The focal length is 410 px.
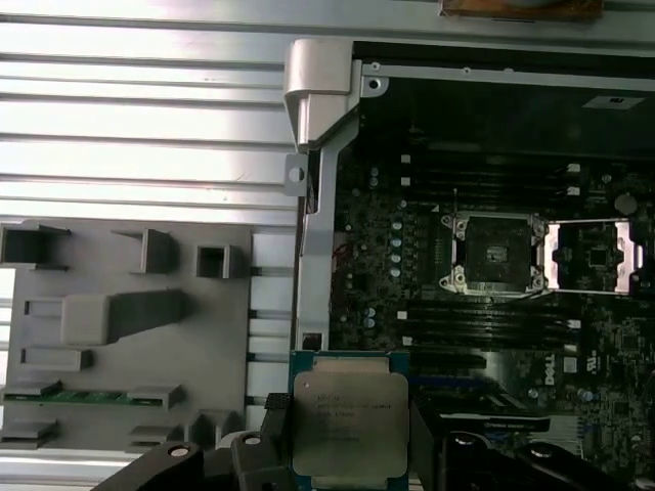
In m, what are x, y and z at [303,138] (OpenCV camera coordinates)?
(-0.012, -0.062, 0.226)

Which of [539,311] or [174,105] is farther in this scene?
[174,105]

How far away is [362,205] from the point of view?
364mm

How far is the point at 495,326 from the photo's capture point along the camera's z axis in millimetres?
356

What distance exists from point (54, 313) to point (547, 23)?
0.55m

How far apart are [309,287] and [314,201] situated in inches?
2.04

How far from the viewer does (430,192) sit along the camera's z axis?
1.194 feet

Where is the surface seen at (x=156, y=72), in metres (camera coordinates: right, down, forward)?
(-0.166, -0.174, 0.395)

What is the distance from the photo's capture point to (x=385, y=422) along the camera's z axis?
14.8cm

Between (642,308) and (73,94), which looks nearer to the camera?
(642,308)

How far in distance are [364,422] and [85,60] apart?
0.43 meters

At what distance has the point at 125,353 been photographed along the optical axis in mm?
369

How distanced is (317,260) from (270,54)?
0.902 feet

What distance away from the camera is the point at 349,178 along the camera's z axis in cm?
36.5

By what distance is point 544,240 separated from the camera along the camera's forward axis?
355 mm

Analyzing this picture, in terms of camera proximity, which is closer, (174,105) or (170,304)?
(170,304)

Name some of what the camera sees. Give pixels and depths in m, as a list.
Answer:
- cpu (350, 426): 0.148 m

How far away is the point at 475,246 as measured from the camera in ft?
1.18
